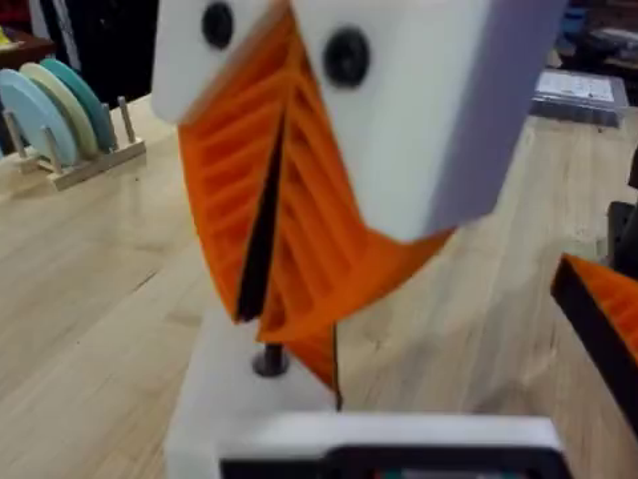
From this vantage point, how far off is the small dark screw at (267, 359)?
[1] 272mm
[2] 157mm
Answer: [2] 157mm
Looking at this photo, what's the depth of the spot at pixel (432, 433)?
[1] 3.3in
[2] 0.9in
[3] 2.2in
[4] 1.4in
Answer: [1] 3.3in
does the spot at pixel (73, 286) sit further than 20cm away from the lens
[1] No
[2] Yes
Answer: [2] Yes
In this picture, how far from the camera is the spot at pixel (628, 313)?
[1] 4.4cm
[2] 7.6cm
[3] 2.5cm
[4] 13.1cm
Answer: [4] 13.1cm
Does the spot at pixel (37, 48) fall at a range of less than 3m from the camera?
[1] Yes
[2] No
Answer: [1] Yes
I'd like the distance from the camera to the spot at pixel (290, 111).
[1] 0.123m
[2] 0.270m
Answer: [1] 0.123m
